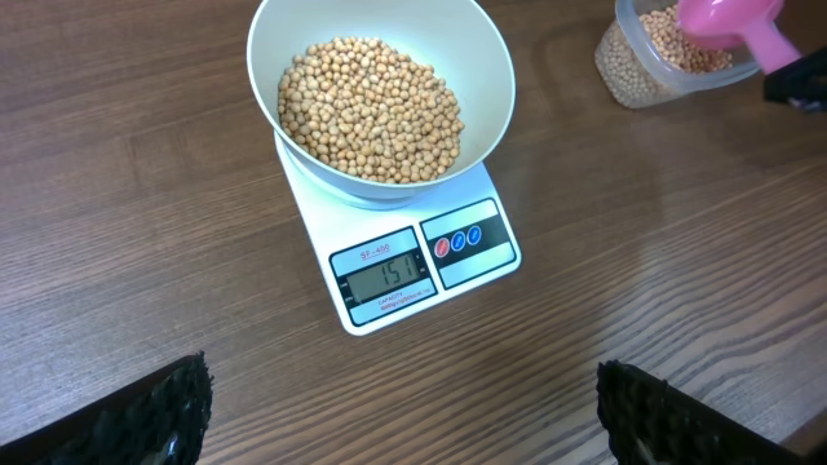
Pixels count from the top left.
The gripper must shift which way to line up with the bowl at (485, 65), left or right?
right
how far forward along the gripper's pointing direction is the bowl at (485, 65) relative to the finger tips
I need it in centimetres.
25.3 centimetres
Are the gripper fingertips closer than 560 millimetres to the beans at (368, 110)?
yes
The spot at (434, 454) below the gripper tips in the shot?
yes
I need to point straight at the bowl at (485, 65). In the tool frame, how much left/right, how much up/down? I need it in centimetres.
right 5.0 centimetres, up 4.8 centimetres
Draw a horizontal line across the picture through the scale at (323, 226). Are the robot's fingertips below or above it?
below
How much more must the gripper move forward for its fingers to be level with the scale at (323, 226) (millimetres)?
204 millimetres
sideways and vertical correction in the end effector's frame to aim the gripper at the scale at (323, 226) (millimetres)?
left 66 millimetres, down 57 millimetres
